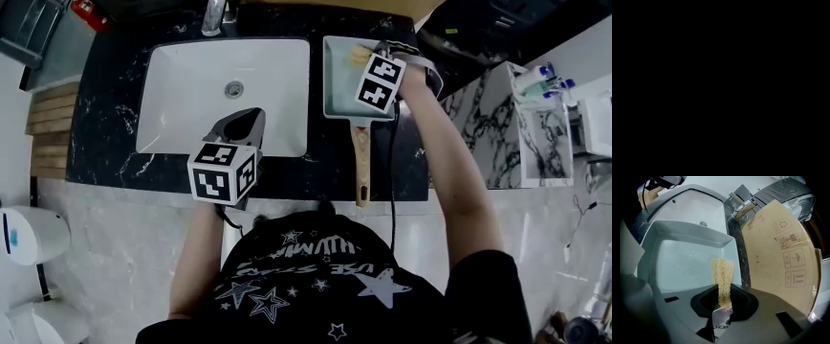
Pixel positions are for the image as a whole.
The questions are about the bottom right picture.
camera to the point at [761, 226] distance pls 172 mm
ok so the point at [725, 231] and the point at [695, 230], which one is further away from the camera in this shot The point at [725, 231]
Is the point at [765, 254] farther from the camera than the point at [698, 248], or is it the other way around? The point at [765, 254]
Using depth, how far is the point at [695, 230] from the point at [762, 222]? 273 mm
Estimate the real-world distance between the point at [698, 248] and the point at [761, 226]. 272 mm
